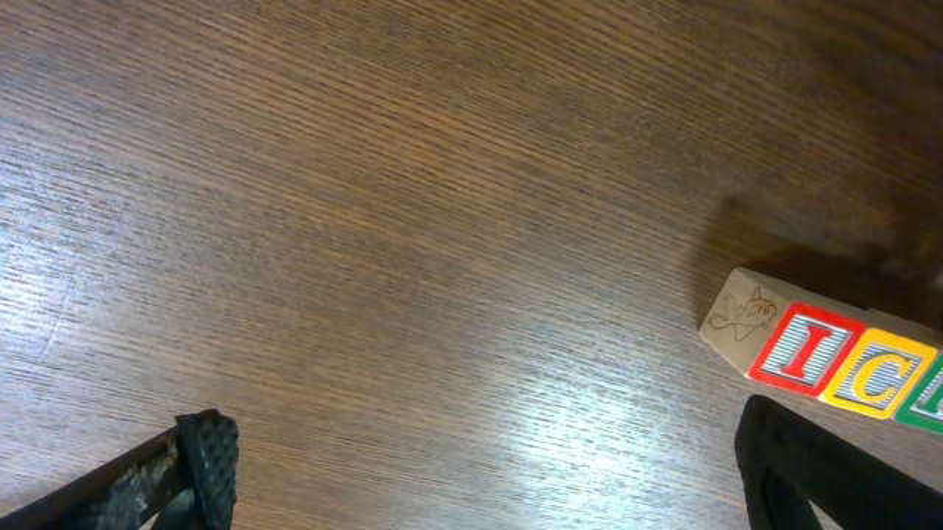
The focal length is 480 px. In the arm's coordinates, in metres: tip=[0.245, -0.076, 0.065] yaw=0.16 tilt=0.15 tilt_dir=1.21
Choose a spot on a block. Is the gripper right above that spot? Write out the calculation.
Block: at (889, 361)
Spot straight below the gripper: (452, 290)
Offset right in the image ≈ 0.143 m
Offset up in the image ≈ -0.016 m
Image right, in the arm's axes = (cos(yaw), sin(yaw)) = (cos(0.16), sin(0.16)) = (0.987, 0.159)
Image up, in the arm's axes = (-sin(yaw), cos(yaw)) = (-0.159, 0.987)
Move = offset right × image right + offset up × image up = 0.143 × (0.987, 0.159) + (-0.016) × (-0.159, 0.987) = (0.144, 0.007) m
New position = tip + move = (0.245, -0.076) + (0.144, 0.007) = (0.389, -0.069) m
Length of the move = √(0.144² + 0.007²) = 0.144 m
Lined up (within 0.02 m)? 0.144 ≥ 0.02, so no
